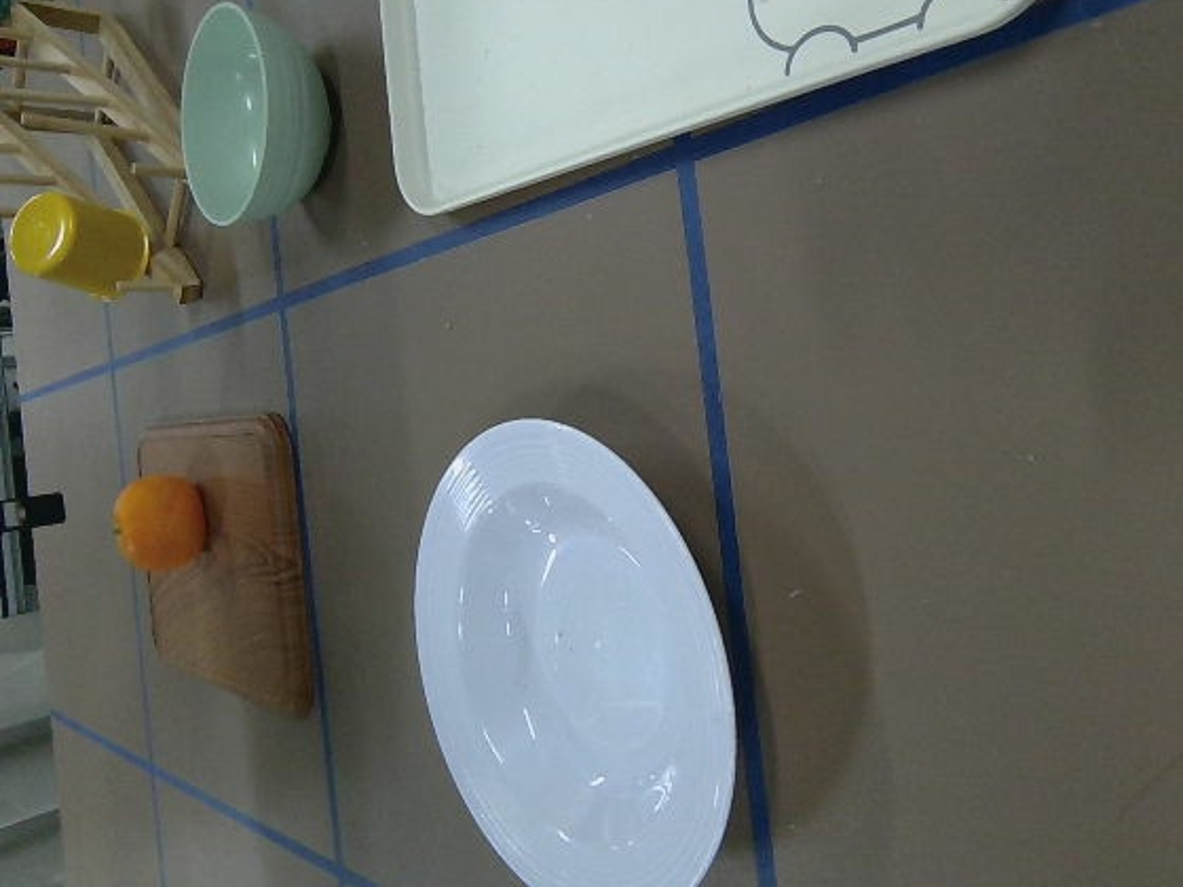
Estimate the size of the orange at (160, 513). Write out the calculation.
Real span ≈ 7.2 cm
Edge pixels: (160, 476), (160, 569)
Span in the image = 569 − 476 = 93 px
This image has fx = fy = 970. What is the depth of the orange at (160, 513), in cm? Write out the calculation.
Distance from the camera = focal length × real span ÷ span in the image = 970 × 7.2 ÷ 93 = 75.1 cm
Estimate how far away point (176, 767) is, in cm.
89.4
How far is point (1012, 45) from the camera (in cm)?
30.4
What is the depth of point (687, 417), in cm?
41.2
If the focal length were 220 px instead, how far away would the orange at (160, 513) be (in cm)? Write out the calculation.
Distance from the camera = focal length × real span ÷ span in the image = 220 × 7.2 ÷ 93 = 17.0 cm
